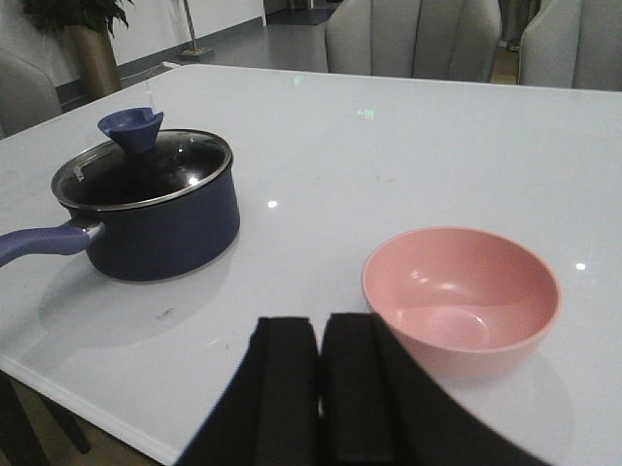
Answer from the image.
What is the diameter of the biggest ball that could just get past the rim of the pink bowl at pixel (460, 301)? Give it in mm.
127
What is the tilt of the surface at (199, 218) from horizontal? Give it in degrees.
80
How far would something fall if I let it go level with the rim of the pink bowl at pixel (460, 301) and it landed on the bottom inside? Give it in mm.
54
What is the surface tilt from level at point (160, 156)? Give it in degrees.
13
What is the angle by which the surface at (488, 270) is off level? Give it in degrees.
65
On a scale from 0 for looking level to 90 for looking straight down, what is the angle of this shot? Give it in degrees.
34
